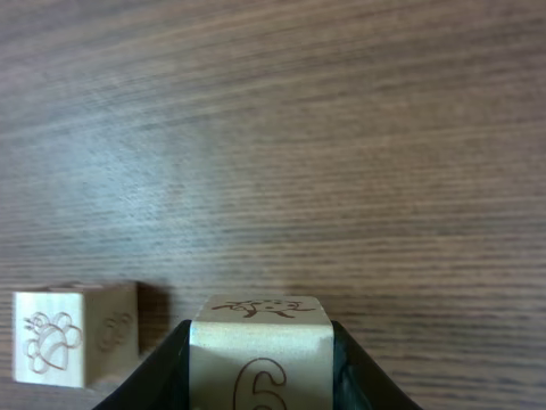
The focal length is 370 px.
What's the z-distance of pixel (x=84, y=227) from the camera?
(A) 15.3 centimeters
(B) 7.5 centimeters
A
What's the z-distance of pixel (x=472, y=133) from the camera?
(A) 22.4 centimeters
(B) 6.5 centimeters
(C) 12.1 centimeters
(D) 41.7 centimeters
C
What's the z-distance of pixel (x=72, y=385) from the camera?
(A) 18.1 centimeters
(B) 11.6 centimeters
(C) 7.4 centimeters
(D) 4.8 centimeters
B
